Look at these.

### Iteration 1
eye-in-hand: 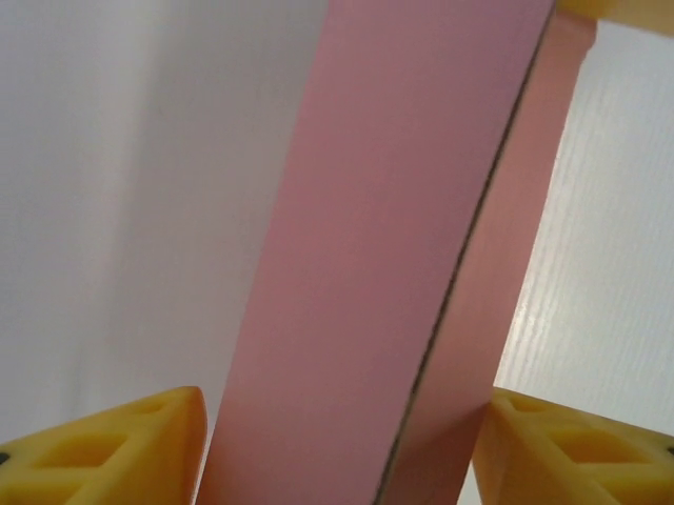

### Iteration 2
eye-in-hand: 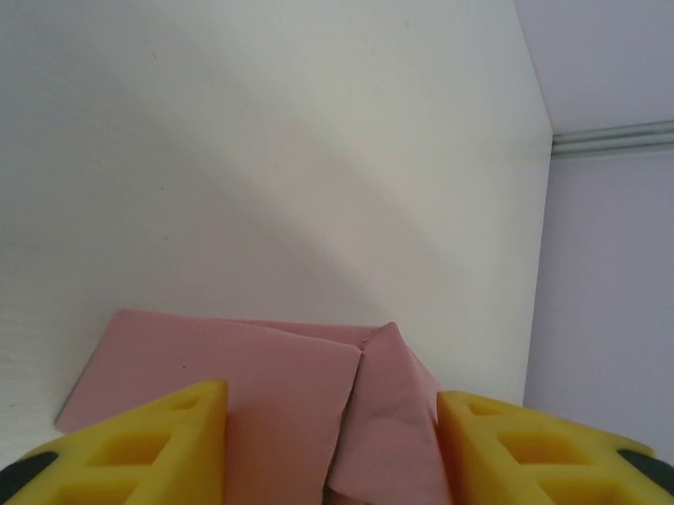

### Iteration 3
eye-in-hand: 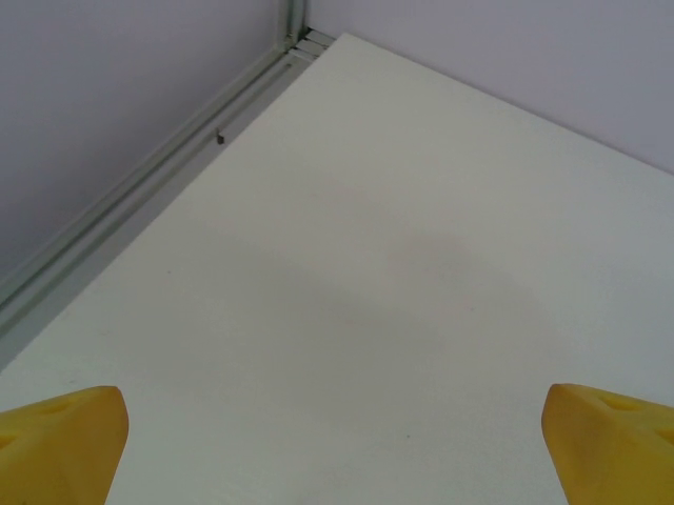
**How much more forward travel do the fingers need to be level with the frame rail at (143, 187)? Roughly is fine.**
339 mm

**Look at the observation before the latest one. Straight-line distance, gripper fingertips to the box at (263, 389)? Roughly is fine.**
19 mm

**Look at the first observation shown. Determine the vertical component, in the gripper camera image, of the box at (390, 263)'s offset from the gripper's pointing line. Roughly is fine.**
41 mm up

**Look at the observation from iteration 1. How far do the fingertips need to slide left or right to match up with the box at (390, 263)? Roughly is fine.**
7 mm to the right

